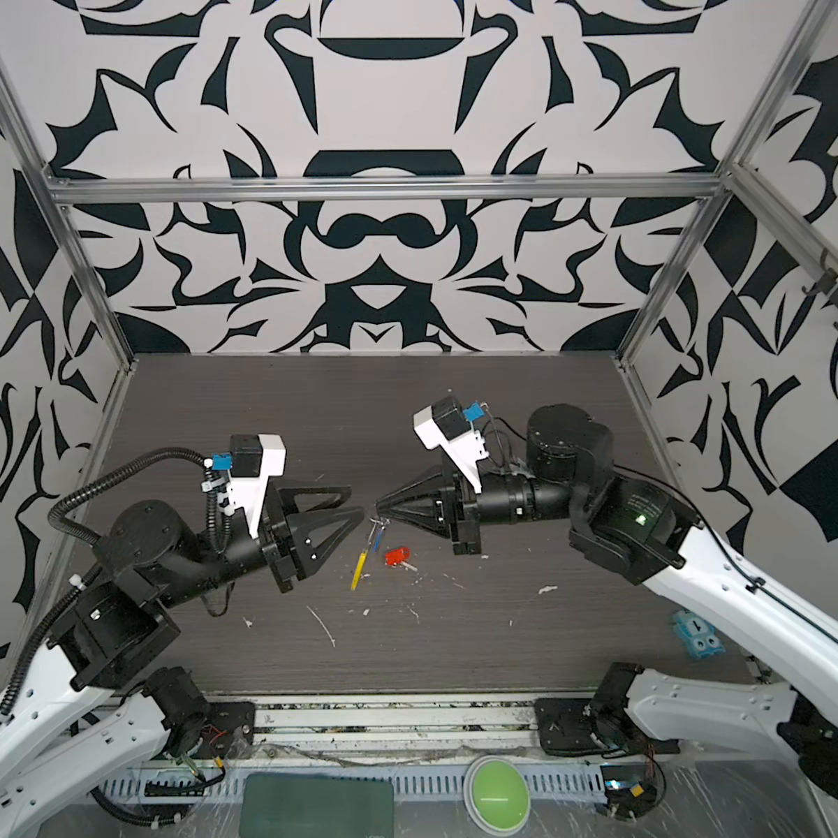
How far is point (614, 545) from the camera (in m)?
0.46
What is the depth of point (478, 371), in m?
1.25
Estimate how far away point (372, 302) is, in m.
1.18
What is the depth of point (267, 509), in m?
0.51
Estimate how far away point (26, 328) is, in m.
0.91
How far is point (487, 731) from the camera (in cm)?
76.6
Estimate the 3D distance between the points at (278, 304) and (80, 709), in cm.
86.1
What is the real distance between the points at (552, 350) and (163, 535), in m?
1.09
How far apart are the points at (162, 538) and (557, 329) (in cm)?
105.3
